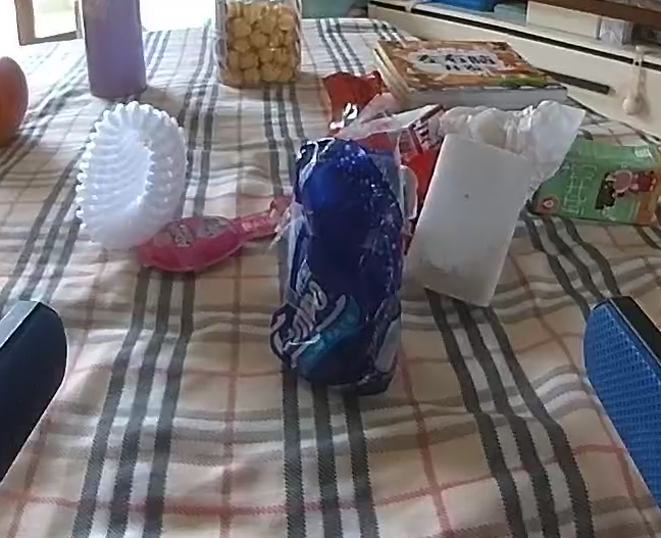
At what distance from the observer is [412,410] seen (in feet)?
0.87

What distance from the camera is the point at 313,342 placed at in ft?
0.86

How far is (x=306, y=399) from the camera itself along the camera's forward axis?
0.28 meters

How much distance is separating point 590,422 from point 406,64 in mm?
448

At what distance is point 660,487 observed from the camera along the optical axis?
0.275 ft

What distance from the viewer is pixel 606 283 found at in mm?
337

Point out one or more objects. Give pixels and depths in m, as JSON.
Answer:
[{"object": "snack bag", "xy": [342, 264], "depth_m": 0.253}, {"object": "table", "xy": [250, 525], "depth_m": 0.221}, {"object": "cup", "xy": [474, 213], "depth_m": 0.313}]

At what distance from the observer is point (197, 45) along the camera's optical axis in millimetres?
759

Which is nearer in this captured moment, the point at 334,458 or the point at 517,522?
the point at 517,522

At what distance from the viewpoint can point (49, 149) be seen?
1.602ft

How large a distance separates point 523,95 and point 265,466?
0.44m

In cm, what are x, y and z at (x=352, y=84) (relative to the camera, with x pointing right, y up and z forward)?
(1.8, 14.6, 48.7)

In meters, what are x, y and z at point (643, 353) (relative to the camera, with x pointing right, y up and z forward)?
(0.050, -0.016, 0.093)

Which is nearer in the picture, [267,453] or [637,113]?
[267,453]

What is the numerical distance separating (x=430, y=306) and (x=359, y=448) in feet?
0.35

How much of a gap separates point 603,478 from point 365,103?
345 mm

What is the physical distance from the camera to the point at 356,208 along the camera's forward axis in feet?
0.82

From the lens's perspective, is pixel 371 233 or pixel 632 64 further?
pixel 632 64
